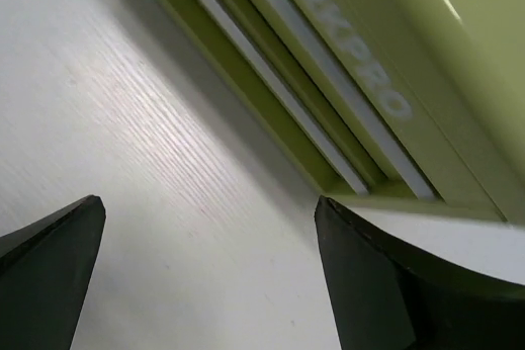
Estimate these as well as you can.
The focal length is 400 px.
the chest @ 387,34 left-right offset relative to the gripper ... 7.5 centimeters right
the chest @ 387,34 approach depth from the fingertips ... 6.8 centimeters
